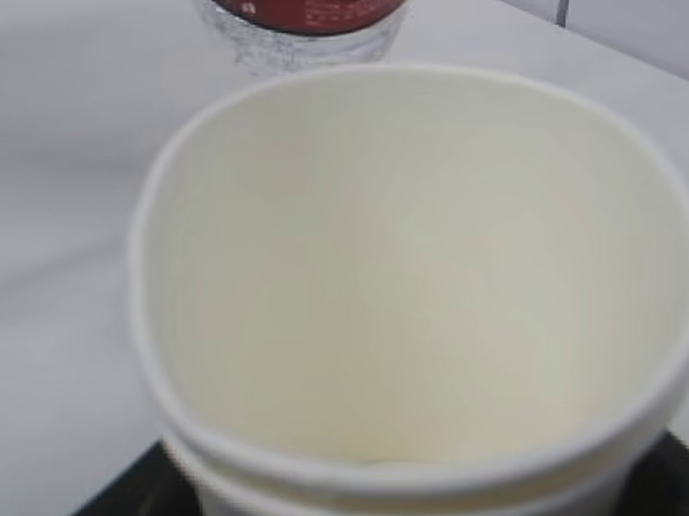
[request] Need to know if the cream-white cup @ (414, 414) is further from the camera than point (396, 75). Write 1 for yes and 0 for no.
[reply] 1
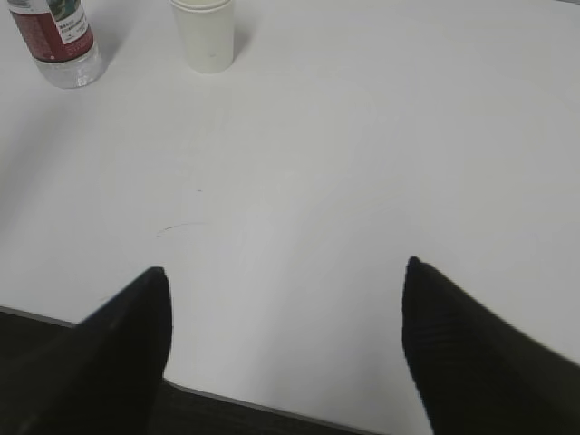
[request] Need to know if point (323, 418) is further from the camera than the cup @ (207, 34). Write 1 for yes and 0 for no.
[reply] 0
